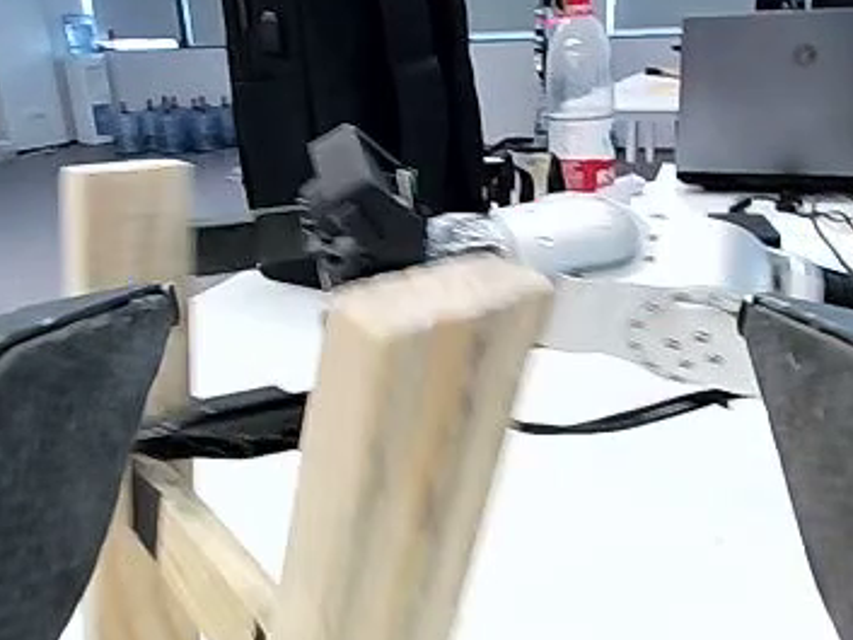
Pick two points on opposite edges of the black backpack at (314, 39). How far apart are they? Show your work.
True size: about 25.6 cm
Edge pixels: (227, 49), (465, 22)
Size in pixels = sqrt((465 - 227)^2 + (49 - 22)^2) = 240 px
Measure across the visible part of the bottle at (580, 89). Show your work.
True size: about 7.9 cm
Edge pixels: (546, 91), (611, 89)
Size in pixels = sqrt((611 - 546)^2 + (91 - 89)^2) = 65 px
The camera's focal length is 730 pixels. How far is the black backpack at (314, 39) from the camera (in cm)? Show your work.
Distance = focal length * true size / size in pixels = 730 * 25.6 / 240 = 77.9 cm
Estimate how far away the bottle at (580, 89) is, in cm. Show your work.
Distance = focal length * true size / size in pixels = 730 * 7.9 / 65 = 88.7 cm
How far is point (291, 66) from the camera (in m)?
0.735
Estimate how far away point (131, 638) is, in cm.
23.8
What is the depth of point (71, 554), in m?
0.075
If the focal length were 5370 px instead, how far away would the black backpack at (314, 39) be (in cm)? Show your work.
Distance = focal length * true size / size in pixels = 5370 * 25.6 / 240 = 572.8 cm
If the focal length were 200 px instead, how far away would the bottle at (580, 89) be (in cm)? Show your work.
Distance = focal length * true size / size in pixels = 200 * 7.9 / 65 = 24.3 cm
